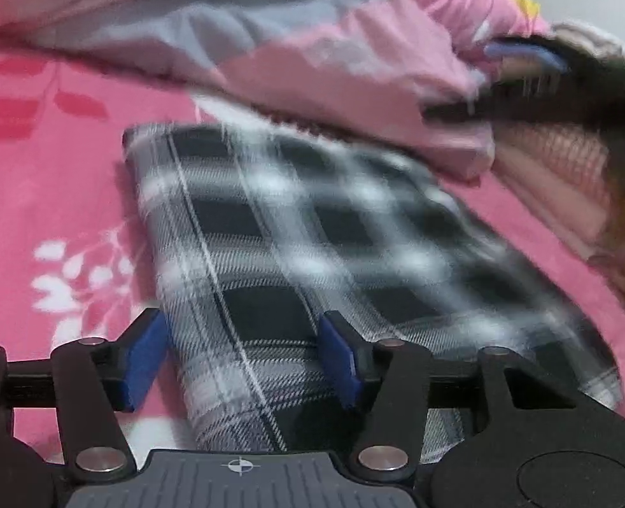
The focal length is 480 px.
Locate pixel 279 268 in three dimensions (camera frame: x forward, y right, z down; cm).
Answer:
(19.4, -1.3, 0.6)

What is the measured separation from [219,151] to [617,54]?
1.645ft

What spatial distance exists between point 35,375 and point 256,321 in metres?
0.092

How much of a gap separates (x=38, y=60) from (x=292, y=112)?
0.250 metres

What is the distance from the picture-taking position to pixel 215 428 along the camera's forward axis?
0.448ft

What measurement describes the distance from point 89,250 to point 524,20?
0.823 m

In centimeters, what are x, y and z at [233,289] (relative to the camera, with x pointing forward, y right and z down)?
(17.6, -2.9, 1.3)

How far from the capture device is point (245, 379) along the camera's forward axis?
0.148m

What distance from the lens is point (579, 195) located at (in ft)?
1.724

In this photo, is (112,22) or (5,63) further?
(112,22)

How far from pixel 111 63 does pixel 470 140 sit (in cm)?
38.1

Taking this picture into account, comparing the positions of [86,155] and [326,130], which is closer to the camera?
[86,155]

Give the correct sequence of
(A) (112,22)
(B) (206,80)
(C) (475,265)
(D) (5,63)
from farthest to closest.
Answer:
(B) (206,80), (A) (112,22), (D) (5,63), (C) (475,265)

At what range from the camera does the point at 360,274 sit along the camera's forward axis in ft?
0.698

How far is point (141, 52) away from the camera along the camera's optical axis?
0.389 metres

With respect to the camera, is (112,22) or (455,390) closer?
(455,390)

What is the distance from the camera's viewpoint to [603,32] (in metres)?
0.476

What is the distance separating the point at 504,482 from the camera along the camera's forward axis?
0.192ft

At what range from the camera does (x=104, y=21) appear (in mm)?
365

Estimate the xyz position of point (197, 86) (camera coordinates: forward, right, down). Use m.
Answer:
(0.434, -0.109, -0.162)

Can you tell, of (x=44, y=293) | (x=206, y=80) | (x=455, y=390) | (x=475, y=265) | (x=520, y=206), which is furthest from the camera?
(x=520, y=206)

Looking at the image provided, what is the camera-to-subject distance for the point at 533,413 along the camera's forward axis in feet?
0.241

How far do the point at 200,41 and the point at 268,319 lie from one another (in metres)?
0.330
